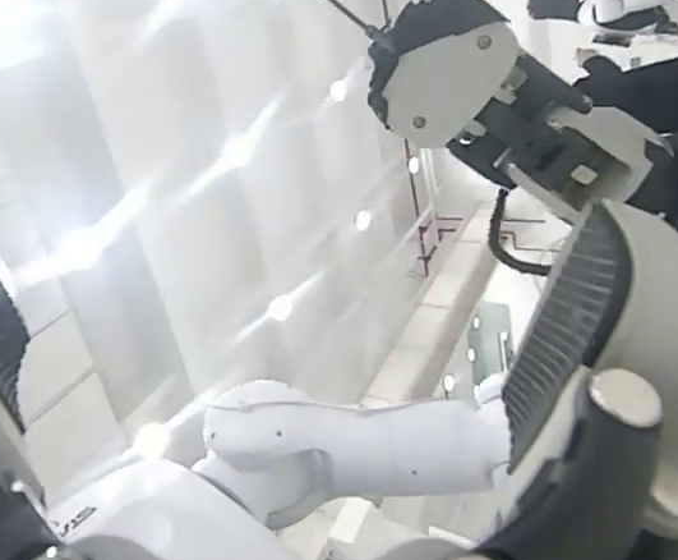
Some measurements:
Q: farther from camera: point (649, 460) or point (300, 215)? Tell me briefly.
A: point (300, 215)
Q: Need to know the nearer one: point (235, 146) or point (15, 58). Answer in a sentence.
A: The closer one is point (15, 58).
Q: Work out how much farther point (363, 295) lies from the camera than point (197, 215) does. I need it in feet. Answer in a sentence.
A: My estimate is 5.8 feet.
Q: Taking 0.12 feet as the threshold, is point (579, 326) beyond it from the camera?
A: Yes
